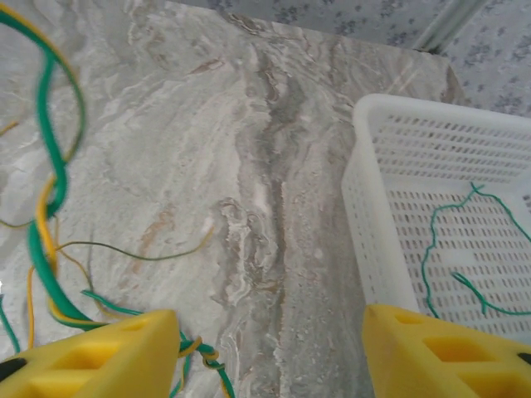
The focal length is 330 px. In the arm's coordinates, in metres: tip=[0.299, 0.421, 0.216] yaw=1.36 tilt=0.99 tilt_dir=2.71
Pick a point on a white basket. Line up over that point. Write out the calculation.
White basket: at (419, 153)
Spot straight below the gripper: (191, 361)
Error right in the picture ≈ 0.228 m
Error up in the picture ≈ 0.207 m
Picture right, in the arm's axes = (cos(yaw), sin(yaw)) = (cos(1.36), sin(1.36)) = (0.209, 0.978)
Picture up, in the arm's axes = (-sin(yaw), cos(yaw)) = (-0.978, 0.209)
Move = error right · picture right + error up · picture up = 0.228 · (0.209, 0.978) + 0.207 · (-0.978, 0.209) = (-0.155, 0.266) m
Goal = tip + move = (0.299, 0.421) + (-0.155, 0.266) = (0.144, 0.687) m
Length of the move = √((-0.155)² + 0.266²) = 0.308 m
Lined up already (within 0.02 m)? 0.308 ≥ 0.02, so no
